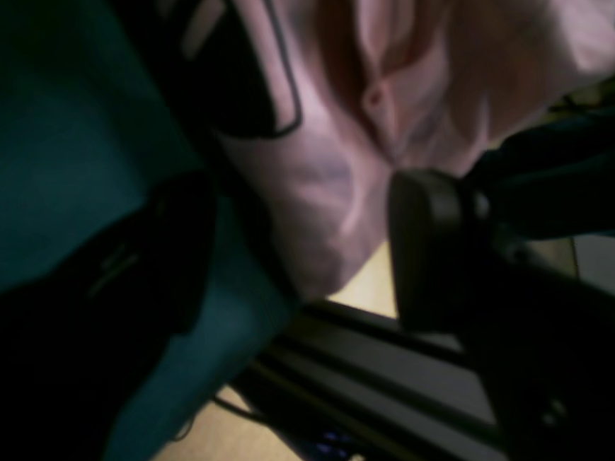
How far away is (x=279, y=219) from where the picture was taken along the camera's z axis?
123 mm

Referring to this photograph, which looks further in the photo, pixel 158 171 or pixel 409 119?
pixel 409 119

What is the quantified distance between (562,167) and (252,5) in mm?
864

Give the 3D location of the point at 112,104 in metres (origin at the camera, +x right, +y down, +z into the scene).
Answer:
(-0.047, -0.030, 0.092)

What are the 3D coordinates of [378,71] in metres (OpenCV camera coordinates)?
(0.025, -0.055, 0.133)

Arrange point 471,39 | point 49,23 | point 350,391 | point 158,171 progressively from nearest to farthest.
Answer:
1. point 49,23
2. point 158,171
3. point 471,39
4. point 350,391

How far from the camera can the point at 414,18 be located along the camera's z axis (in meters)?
0.136

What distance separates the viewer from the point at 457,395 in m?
0.173

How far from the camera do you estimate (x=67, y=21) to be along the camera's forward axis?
8.3 cm

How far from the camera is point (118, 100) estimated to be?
9.3cm

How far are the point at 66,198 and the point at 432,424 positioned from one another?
16.8 cm

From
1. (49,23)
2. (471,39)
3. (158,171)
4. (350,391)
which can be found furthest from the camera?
(350,391)

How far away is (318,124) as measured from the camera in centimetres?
11.9

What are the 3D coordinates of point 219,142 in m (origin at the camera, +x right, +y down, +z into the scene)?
(-0.025, -0.026, 0.112)

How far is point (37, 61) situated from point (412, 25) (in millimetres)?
116

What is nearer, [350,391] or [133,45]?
[133,45]

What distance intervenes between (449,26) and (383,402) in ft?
0.553

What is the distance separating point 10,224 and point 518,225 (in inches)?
37.31

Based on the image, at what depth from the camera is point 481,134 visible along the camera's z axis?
156 mm

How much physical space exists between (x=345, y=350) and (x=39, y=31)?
195mm

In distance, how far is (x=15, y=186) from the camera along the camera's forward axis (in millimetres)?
84

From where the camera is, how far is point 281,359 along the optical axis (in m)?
0.244
